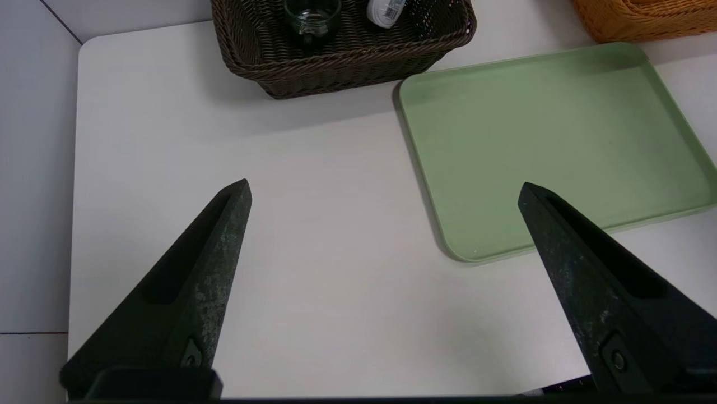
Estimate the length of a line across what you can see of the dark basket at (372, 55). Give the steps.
Actual size ≈ 26.0 cm
Opposite edges: (220, 49), (451, 49)
Size in the image = 451 - 220 = 231 px
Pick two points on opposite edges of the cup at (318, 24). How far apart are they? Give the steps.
Actual size ≈ 6.9 cm
Opposite edges: (289, 24), (339, 24)
Size in the image = 339 - 289 = 50 px
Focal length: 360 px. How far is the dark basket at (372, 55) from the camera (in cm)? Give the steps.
Distance from the camera = focal length · actual size / size in the image = 360 · 26.0 / 231 = 40.5 cm
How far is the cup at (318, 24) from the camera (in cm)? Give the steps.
Distance from the camera = focal length · actual size / size in the image = 360 · 6.9 / 50 = 49.7 cm
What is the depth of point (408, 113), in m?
0.493
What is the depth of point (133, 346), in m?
0.064
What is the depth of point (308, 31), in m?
0.485
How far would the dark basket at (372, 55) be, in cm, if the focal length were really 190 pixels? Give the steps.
Distance from the camera = focal length · actual size / size in the image = 190 · 26.0 / 231 = 21.4 cm
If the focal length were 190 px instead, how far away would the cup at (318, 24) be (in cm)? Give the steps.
Distance from the camera = focal length · actual size / size in the image = 190 · 6.9 / 50 = 26.2 cm
